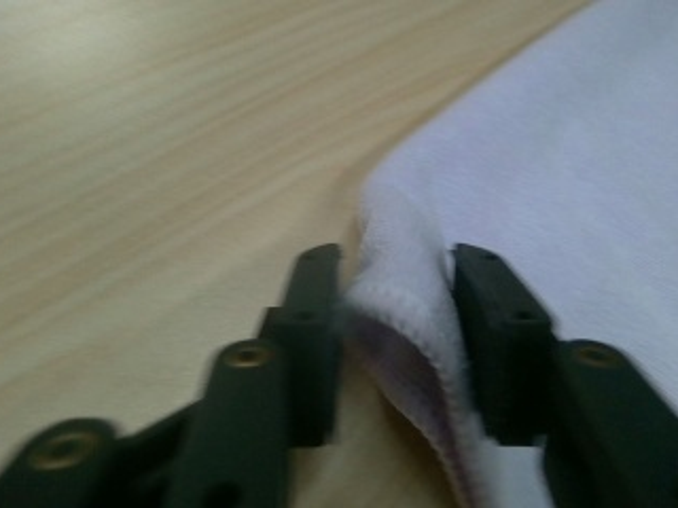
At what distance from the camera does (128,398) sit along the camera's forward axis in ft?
0.321

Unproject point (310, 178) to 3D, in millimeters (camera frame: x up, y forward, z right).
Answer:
(22, 133, -8)

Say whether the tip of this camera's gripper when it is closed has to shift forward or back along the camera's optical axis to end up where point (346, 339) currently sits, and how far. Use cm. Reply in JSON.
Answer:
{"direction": "back", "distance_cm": 2.2}

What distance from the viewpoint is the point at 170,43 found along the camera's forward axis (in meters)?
0.146

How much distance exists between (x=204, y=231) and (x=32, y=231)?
1.53 inches

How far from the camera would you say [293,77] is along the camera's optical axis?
0.494 ft

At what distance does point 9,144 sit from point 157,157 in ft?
0.117

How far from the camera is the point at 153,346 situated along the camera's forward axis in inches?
4.08

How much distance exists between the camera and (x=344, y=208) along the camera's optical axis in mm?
131

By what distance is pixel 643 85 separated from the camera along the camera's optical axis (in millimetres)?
181

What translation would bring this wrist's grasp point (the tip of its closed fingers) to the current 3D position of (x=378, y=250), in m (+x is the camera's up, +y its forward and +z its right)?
(0.008, -0.015, -0.004)

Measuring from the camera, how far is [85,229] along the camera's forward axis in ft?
0.370

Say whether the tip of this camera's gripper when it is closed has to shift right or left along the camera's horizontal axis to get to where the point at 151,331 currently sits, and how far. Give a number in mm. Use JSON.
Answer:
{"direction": "left", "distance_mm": 55}

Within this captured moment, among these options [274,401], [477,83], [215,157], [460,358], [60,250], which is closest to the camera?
[274,401]

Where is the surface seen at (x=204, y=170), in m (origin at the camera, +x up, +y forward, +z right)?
(0.023, 0.127, -0.037)

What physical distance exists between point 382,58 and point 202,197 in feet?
0.282

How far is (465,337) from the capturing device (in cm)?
8.8

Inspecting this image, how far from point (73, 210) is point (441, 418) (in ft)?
0.324

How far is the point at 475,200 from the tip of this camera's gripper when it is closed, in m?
0.037

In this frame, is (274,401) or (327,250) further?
(327,250)

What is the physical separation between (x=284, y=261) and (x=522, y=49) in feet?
0.450

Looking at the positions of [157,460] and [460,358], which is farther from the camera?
[460,358]

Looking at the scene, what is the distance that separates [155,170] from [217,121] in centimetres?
2.4

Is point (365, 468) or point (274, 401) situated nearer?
point (274, 401)

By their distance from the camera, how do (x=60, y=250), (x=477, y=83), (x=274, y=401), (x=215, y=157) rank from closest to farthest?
(x=274, y=401), (x=60, y=250), (x=215, y=157), (x=477, y=83)

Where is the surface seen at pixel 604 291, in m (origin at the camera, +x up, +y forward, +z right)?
(-0.010, 0.121, 0.071)

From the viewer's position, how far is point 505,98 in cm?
15.9
